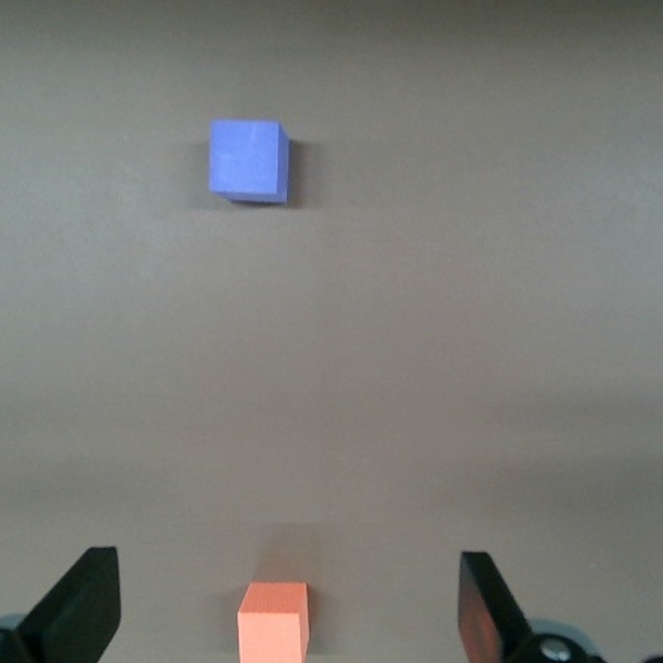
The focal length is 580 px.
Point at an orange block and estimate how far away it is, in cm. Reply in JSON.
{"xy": [274, 611], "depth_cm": 55.4}
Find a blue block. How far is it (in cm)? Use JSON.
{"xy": [247, 148], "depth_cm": 49.1}
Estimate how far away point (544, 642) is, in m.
0.102
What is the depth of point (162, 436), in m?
0.592
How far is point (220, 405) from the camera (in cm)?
58.3
